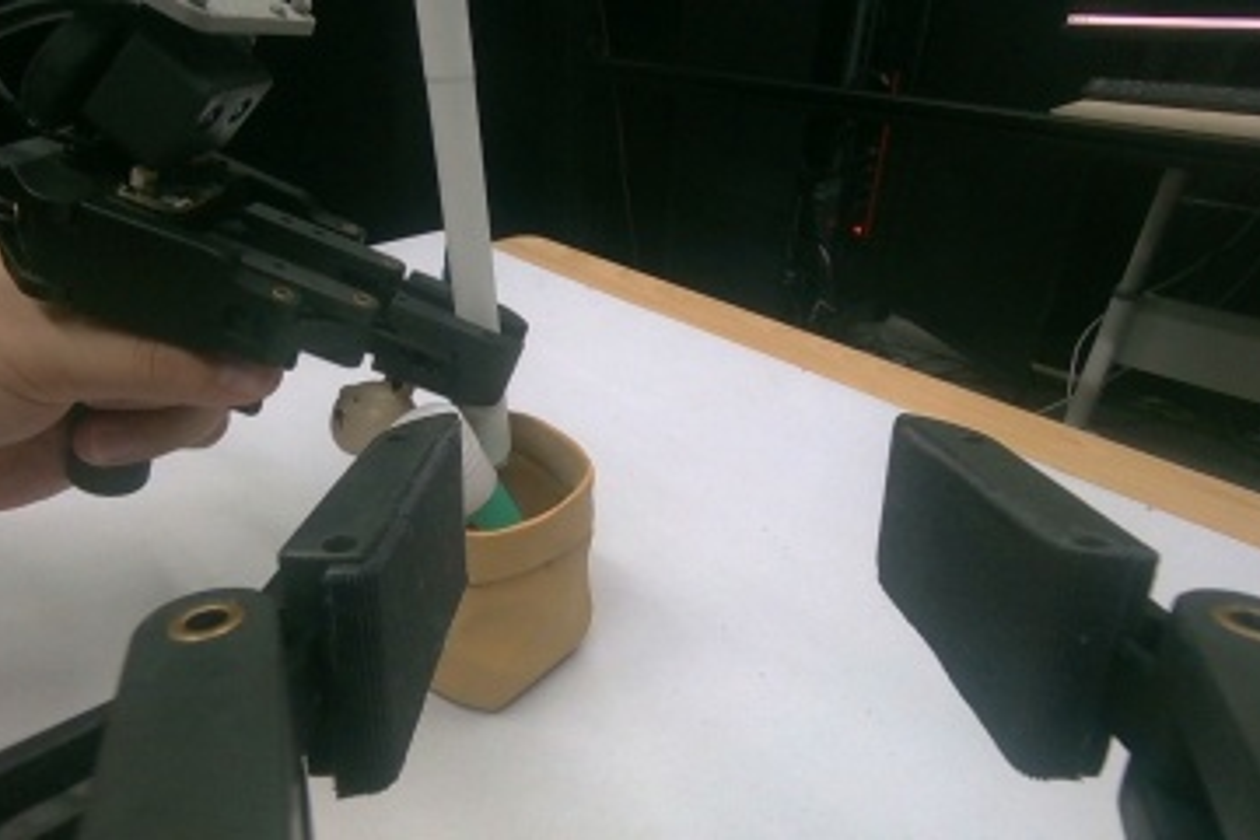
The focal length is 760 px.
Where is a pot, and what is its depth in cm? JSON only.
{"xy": [530, 568], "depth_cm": 23.1}
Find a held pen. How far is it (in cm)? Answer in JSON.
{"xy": [460, 159], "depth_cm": 20.4}
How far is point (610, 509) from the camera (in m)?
0.359
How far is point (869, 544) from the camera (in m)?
0.343
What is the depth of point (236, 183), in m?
0.223
